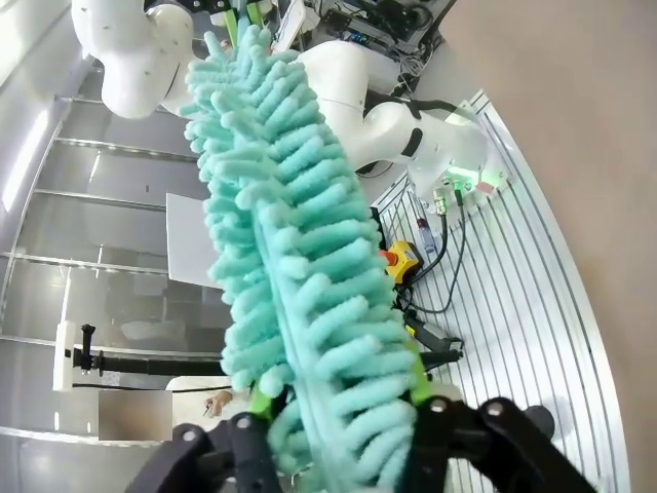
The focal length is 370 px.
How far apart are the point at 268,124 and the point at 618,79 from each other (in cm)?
47.7

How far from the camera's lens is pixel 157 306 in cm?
260.8

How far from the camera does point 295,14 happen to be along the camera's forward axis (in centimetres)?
179.1

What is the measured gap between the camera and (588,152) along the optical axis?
15.26 inches

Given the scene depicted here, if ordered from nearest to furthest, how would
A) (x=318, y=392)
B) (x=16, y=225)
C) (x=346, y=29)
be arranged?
(x=318, y=392), (x=346, y=29), (x=16, y=225)

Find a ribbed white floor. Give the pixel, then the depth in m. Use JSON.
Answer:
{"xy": [534, 309], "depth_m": 0.593}

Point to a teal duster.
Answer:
[299, 258]

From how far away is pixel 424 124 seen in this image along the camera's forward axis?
2.116ft

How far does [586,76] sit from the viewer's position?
380mm

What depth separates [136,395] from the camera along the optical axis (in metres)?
1.33

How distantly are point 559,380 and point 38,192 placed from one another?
3.42 meters

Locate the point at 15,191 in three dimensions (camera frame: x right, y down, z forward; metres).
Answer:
(-2.520, -0.504, 2.164)

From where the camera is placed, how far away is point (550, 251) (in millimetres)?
574

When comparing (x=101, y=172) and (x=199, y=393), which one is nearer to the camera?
(x=199, y=393)

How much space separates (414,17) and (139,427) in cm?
256.1

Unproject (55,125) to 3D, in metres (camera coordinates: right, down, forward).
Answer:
(-2.504, -1.177, 2.573)

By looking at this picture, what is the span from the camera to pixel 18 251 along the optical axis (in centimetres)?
209.1

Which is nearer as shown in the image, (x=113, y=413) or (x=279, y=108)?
(x=279, y=108)

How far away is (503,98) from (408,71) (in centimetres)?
180.7
